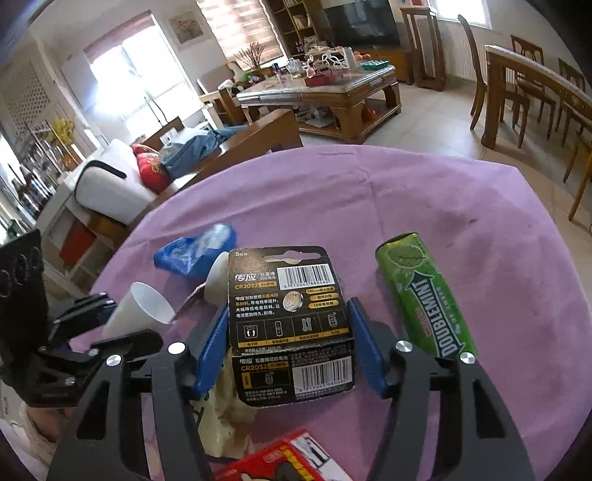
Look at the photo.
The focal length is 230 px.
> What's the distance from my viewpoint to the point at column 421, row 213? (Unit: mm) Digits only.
143
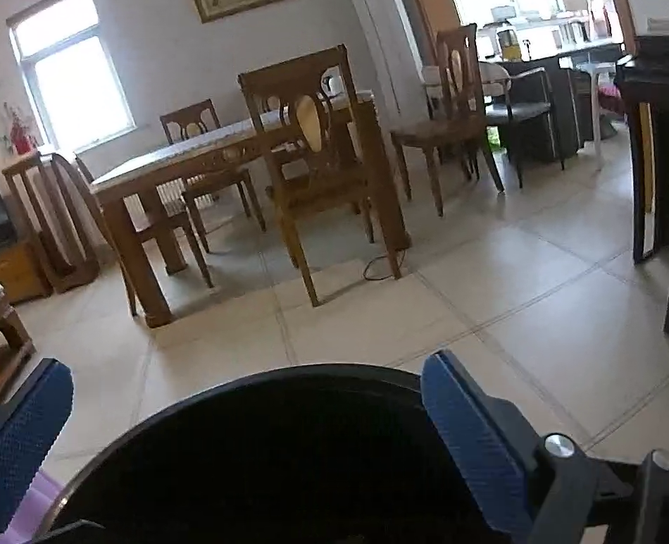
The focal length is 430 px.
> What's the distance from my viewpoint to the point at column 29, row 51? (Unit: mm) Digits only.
2516
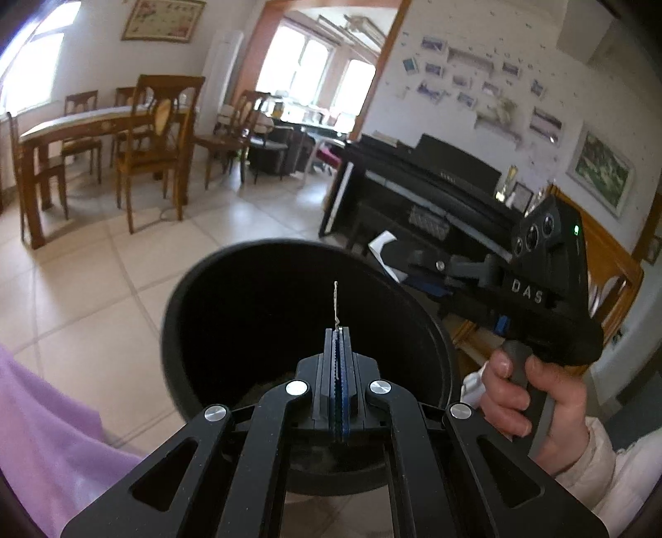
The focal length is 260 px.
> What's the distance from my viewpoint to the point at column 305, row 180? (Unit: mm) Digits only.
2924
